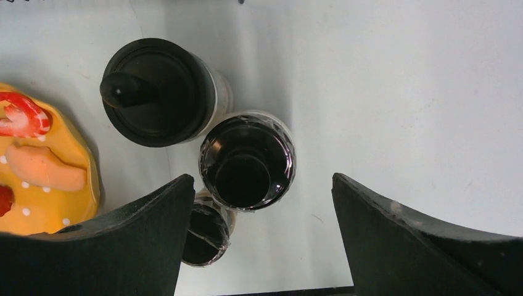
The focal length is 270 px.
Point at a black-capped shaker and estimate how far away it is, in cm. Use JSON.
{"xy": [157, 92], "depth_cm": 14.1}
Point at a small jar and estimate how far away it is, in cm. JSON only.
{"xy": [206, 234], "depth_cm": 16.2}
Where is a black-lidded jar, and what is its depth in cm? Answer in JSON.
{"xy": [247, 161], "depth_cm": 12.0}
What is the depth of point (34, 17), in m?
0.251
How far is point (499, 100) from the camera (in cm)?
24.7
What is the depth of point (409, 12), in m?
0.239
